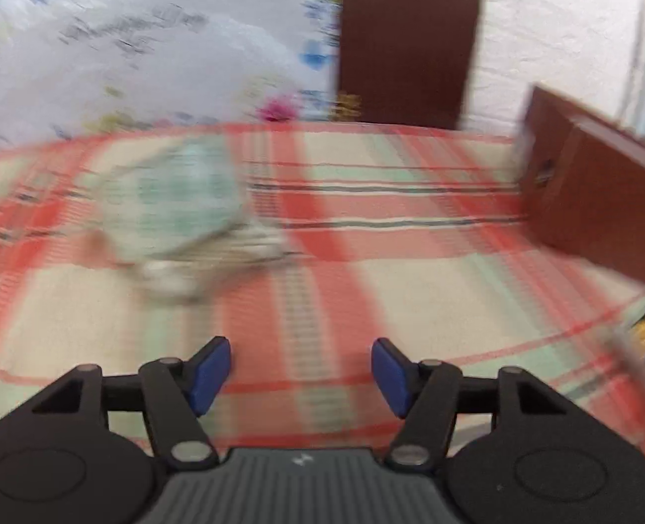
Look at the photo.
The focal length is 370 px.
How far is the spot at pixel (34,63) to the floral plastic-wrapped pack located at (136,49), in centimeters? My estimate is 13.4 centimeters.
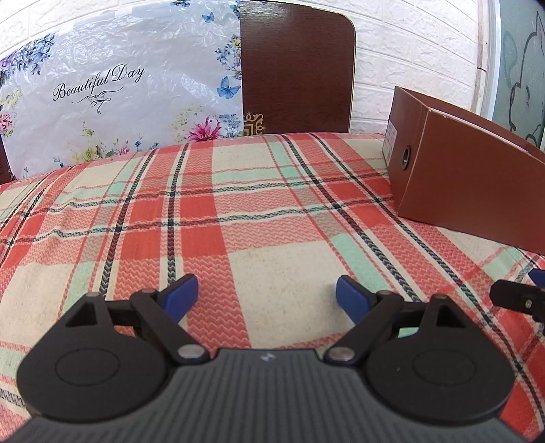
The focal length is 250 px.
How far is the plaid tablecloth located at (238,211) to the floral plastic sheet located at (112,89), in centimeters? My estimate is 29.9 centimeters.
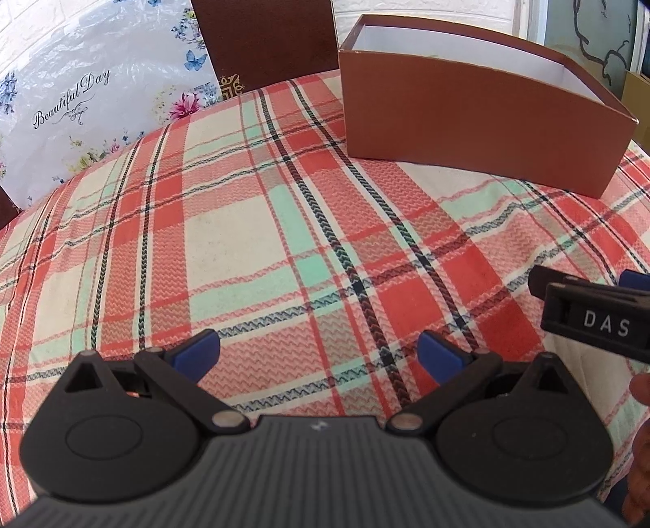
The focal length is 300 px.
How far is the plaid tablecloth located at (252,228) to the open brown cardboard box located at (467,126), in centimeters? My estimate is 19.1 centimeters.
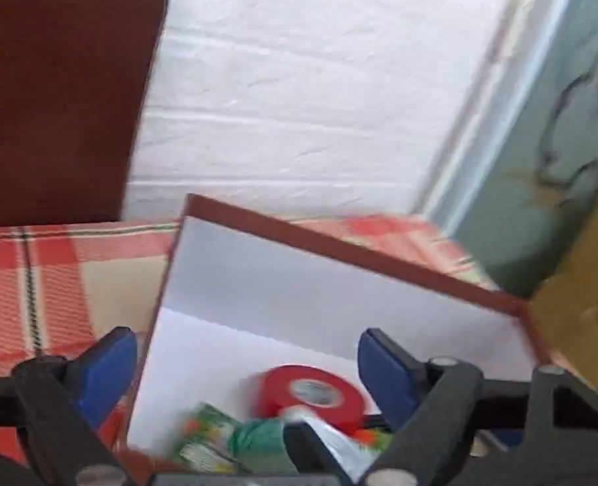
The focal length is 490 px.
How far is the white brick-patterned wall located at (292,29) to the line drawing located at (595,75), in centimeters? My estimate is 74.1 centimeters.
